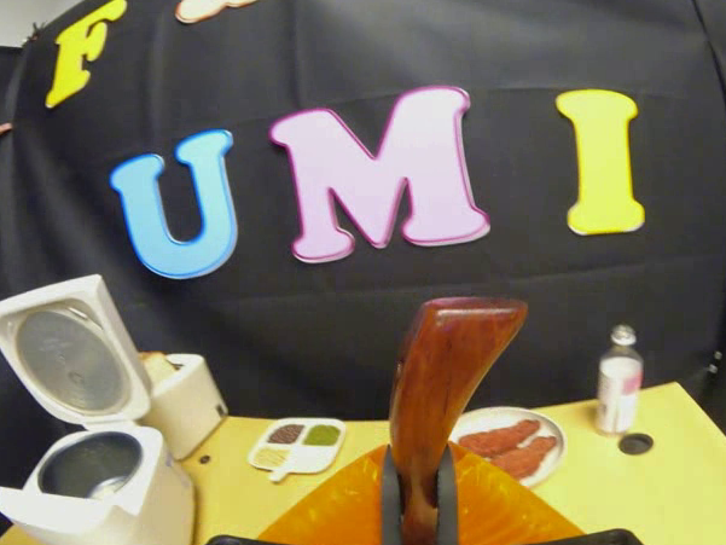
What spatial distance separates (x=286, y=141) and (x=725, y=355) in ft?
3.523

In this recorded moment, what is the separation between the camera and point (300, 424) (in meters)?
0.668

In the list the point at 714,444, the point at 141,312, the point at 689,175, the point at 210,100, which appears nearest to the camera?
the point at 714,444

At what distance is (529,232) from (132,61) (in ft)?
3.347

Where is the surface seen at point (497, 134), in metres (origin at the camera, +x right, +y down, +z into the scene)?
(0.226, -0.273, 0.603)

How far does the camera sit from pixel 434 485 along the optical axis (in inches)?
4.16

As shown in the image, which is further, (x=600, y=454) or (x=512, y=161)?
(x=512, y=161)

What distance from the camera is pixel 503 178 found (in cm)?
61.9

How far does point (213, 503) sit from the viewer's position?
1.548ft

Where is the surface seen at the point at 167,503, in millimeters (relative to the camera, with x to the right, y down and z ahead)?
(-258, 321, 356)

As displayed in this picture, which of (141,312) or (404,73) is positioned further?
(141,312)

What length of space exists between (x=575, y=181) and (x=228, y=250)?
26.66 inches

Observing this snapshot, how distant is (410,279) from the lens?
2.283 feet

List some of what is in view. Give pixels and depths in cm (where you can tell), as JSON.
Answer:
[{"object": "white box", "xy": [184, 403], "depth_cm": 64.0}, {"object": "cooker", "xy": [94, 506]}, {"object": "spoon handle", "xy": [443, 371], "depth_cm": 10.0}]

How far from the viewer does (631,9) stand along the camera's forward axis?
46.9 cm

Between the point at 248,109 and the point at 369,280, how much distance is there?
45.0 centimetres

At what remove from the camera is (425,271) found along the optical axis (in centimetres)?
68.6

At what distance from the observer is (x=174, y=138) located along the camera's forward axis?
0.714m
